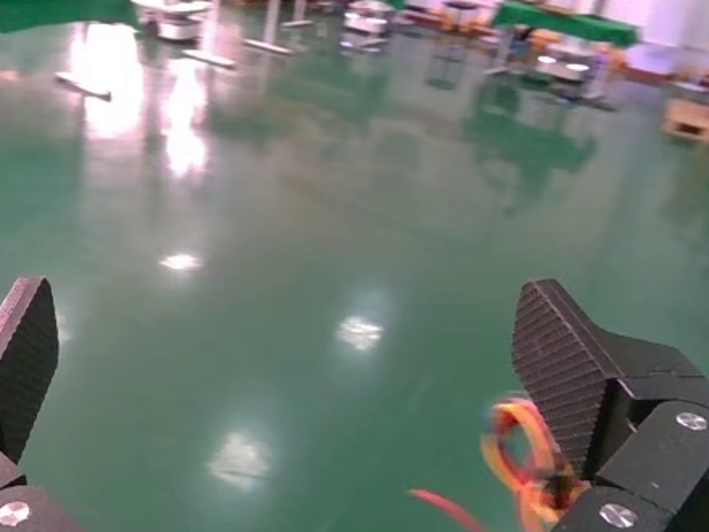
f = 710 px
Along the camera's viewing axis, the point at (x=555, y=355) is 139mm out.
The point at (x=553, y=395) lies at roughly 139mm from the camera.
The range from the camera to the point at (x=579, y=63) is 4688mm.
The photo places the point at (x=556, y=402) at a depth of 138mm.
